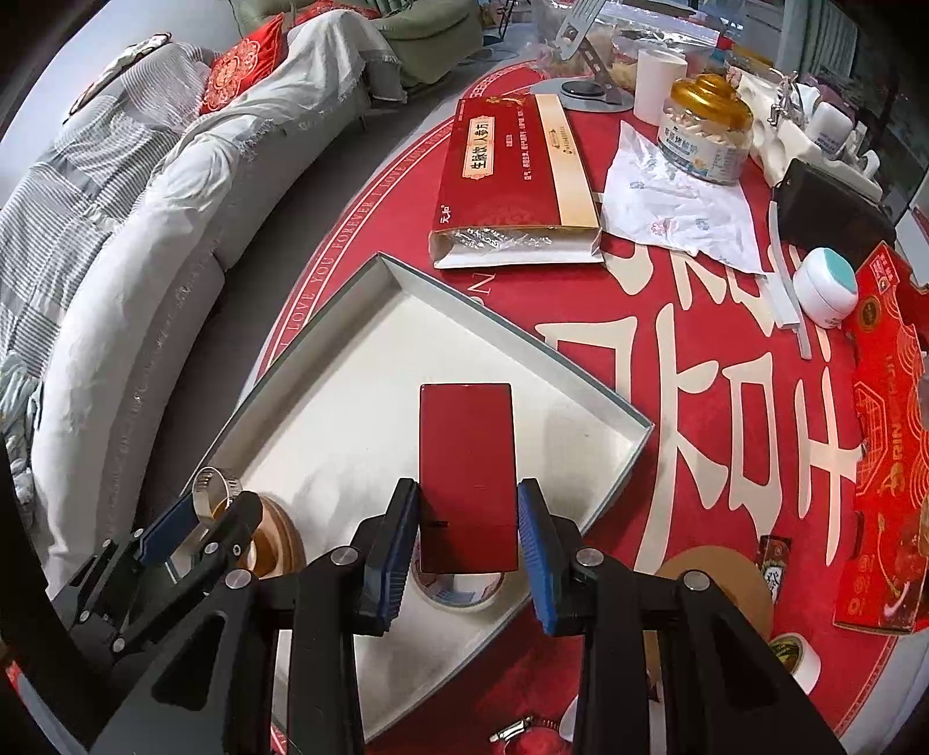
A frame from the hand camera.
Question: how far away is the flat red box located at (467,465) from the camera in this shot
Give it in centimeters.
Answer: about 11.9 cm

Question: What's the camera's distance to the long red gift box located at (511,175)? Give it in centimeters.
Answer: about 25.5 cm

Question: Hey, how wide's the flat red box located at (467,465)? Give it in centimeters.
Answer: about 3.3 cm

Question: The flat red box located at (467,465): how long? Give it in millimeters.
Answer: about 66 mm

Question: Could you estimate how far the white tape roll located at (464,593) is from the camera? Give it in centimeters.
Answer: about 15.2 cm

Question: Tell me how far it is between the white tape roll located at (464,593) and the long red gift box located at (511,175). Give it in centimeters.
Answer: about 29.8 cm

